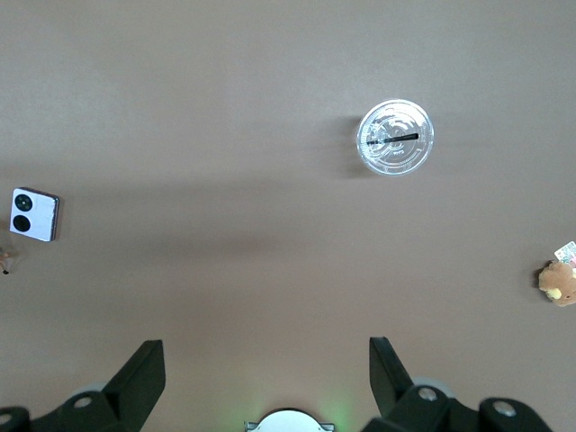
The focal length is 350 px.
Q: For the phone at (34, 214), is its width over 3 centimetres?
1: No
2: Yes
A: 2
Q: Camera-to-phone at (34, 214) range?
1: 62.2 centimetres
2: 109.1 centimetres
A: 1
